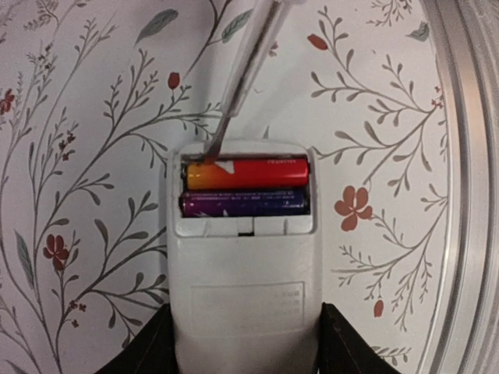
- Does pushing the gripper 6 cm ahead make its fingertips undershoot the aluminium rail @ (468, 195)? Write 1 for yes and 0 for no.
- 0
- Based on the image, should the gripper go right or left to line up with the aluminium rail @ (468, 195)?
- right
- The white remote control @ (243, 288) stays put; if you carried the aluminium rail @ (468, 195) there, would you move it right or left across the image?
- left
- Considering only the image's vertical axis, to reach the aluminium rail @ (468, 195), which way does the white remote control @ (243, 288) need to move?
- up
